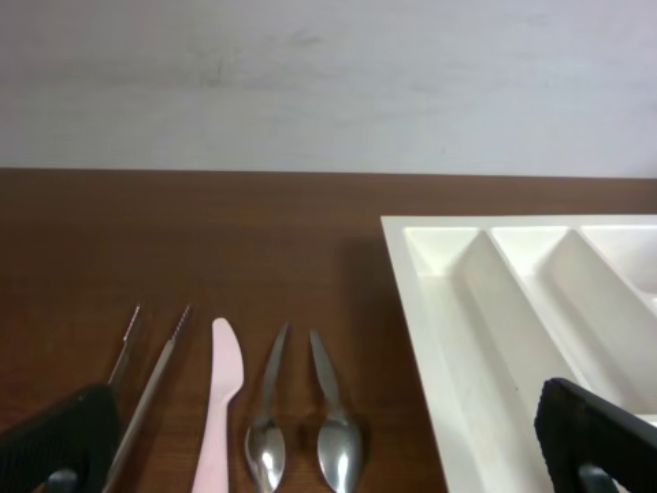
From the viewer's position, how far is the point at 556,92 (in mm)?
561

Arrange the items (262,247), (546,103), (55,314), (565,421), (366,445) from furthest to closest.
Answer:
(546,103), (262,247), (55,314), (366,445), (565,421)

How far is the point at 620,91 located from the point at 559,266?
0.309 meters

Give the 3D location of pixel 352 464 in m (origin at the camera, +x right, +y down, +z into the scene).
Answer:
(0.014, 0.123, 0.250)

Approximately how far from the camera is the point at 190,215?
1.688 feet

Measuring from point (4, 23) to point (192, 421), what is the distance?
54.7 cm

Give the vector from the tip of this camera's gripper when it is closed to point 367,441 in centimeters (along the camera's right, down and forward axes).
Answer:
(2.4, 8.6, 17.7)

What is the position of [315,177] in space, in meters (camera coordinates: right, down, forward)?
(-0.018, -0.095, 0.610)

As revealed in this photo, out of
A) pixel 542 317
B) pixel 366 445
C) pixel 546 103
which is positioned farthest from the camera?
pixel 546 103

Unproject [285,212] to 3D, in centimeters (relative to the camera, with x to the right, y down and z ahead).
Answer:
(-5.0, -3.9, 52.1)

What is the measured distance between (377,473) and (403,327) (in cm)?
12.6

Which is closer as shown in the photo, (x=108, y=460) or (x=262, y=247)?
(x=108, y=460)

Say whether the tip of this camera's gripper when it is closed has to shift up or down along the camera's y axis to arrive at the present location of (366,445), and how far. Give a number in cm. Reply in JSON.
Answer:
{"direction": "down", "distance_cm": 8.7}

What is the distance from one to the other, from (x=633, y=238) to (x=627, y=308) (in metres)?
0.104

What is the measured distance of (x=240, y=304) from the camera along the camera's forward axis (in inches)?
15.02

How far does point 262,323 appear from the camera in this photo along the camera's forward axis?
360mm

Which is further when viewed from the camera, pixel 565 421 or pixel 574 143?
pixel 574 143

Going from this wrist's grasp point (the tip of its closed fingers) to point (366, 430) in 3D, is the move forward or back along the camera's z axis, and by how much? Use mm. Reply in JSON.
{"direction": "forward", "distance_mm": 183}

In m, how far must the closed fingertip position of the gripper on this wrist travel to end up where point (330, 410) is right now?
0.209

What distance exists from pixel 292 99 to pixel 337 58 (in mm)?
76

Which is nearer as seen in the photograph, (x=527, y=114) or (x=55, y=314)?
(x=55, y=314)

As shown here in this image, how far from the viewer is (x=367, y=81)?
56.1 centimetres

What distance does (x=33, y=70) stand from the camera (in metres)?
0.560

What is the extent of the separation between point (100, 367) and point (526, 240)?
36.3 cm

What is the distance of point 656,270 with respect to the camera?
40.9 centimetres

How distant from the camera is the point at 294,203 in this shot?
541 millimetres

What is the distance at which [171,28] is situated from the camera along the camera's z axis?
53.2 centimetres
